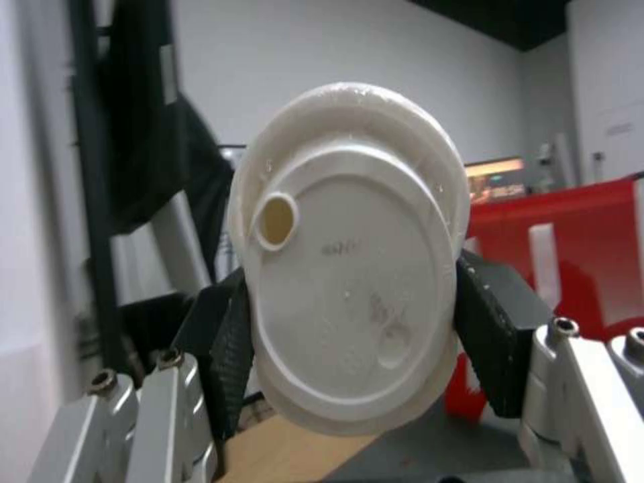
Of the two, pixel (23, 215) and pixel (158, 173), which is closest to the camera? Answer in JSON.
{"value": "pixel (23, 215)"}
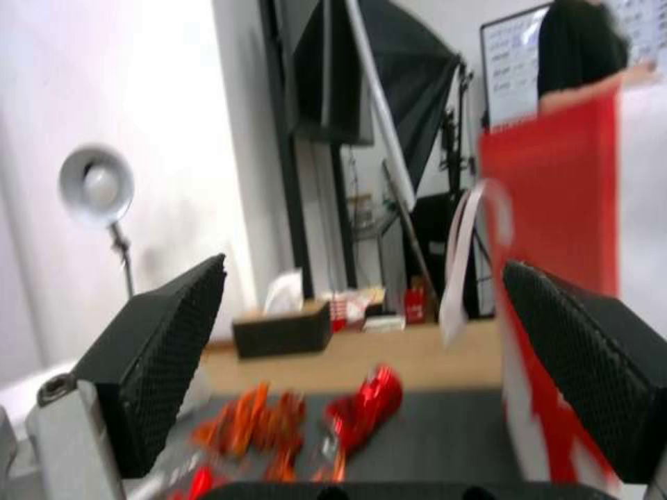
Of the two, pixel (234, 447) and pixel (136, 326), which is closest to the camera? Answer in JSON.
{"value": "pixel (136, 326)"}
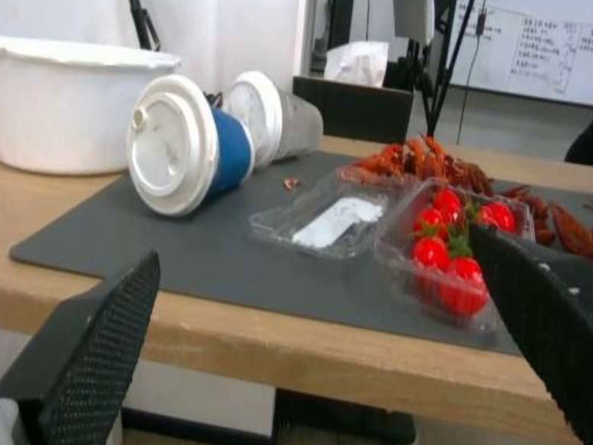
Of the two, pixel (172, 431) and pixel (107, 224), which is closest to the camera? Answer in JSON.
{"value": "pixel (107, 224)"}
